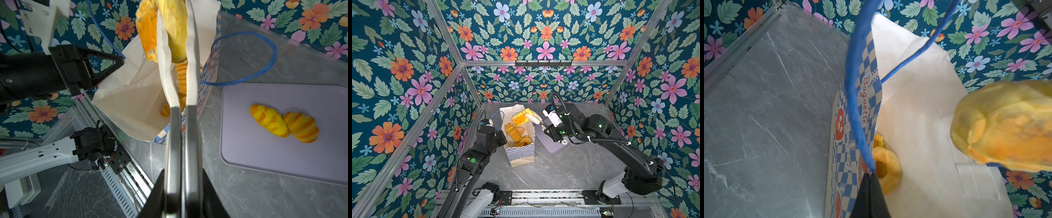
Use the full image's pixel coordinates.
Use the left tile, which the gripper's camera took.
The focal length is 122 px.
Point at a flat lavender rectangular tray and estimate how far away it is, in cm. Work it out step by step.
Location: (282, 154)
Edge pixels: (283, 174), (286, 84)
Span in the image = sqrt((286 - 283)^2 + (174 - 84)^2) = 90 px
Physical span: about 27.6 cm
Depth = focal length * physical span / span in the image = 122 * 27.6 / 90 = 37.4 cm
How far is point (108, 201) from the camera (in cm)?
43.0
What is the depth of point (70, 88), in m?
0.178
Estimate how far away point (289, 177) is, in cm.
35.4
